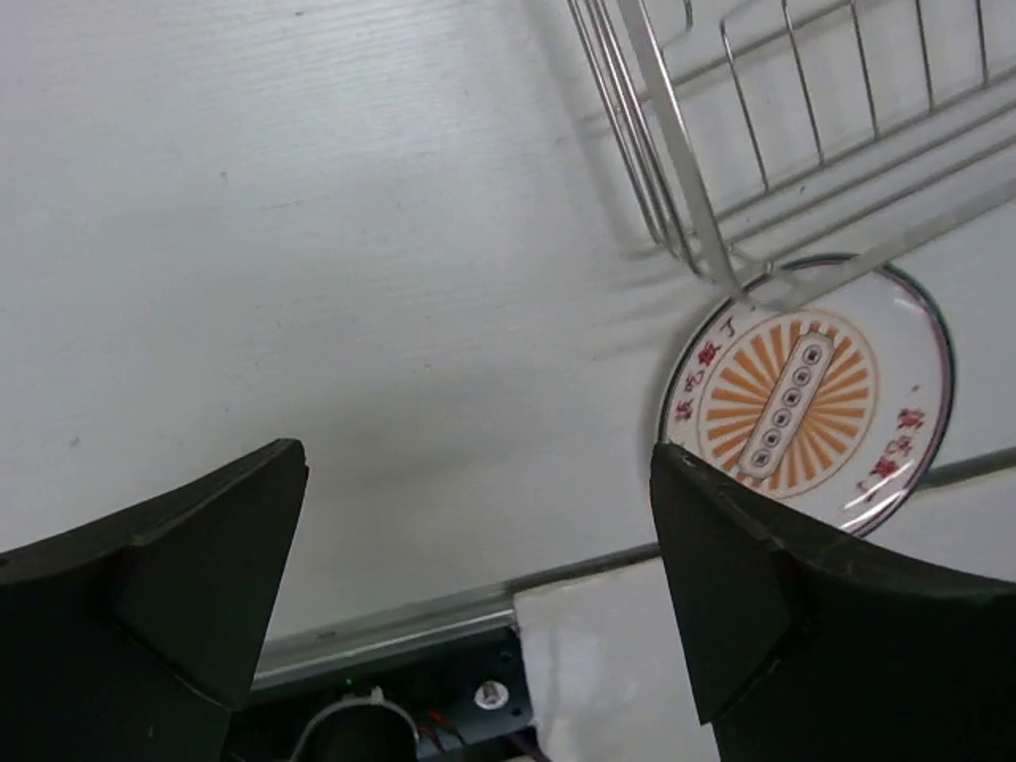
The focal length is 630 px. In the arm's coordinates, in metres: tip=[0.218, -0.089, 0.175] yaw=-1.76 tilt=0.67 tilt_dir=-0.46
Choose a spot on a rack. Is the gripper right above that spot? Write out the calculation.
Rack: pixel (842, 165)
Where the gripper would land: (418, 341)
Offset right in the image ~ 0.218 m
Offset up in the image ~ 0.085 m
Image right, in the arm's axes = (cos(yaw), sin(yaw)) = (cos(-1.76), sin(-1.76)) = (-0.188, -0.982)
Image up, in the arm's axes = (-sin(yaw), cos(yaw)) = (0.982, -0.188)
Move = offset right * image right + offset up * image up = 0.218 * (-0.188, -0.982) + 0.085 * (0.982, -0.188) = (0.042, -0.230) m
Goal = tip + move = (0.218, -0.089) + (0.042, -0.230) = (0.260, -0.319) m
Distance to move = sqrt(0.042**2 + (-0.230)**2) = 0.234 m
Lined up (within 0.02 m)? 0.234 >= 0.02, so no
